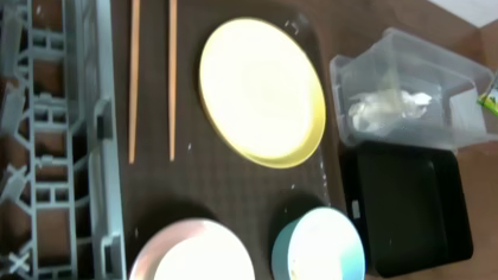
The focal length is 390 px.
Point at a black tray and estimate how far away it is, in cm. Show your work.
Location: (401, 179)
Edge pixels: (395, 145), (418, 270)
Span in pixels = sqrt((418 - 395)^2 + (270 - 145)^2) = 127 px
Physical span: about 19.6 cm
Depth = focal length * physical span / span in pixels = 390 * 19.6 / 127 = 60.2 cm
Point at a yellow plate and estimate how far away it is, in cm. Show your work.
Location: (262, 94)
Edge pixels: (226, 22), (296, 164)
Span in pixels = sqrt((296 - 226)^2 + (164 - 22)^2) = 158 px
Physical span: about 18.5 cm
Depth = focal length * physical span / span in pixels = 390 * 18.5 / 158 = 45.7 cm
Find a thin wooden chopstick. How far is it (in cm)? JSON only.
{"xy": [135, 6], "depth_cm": 38.5}
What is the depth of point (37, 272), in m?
0.293
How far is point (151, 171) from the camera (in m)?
0.373
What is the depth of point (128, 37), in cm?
38.0
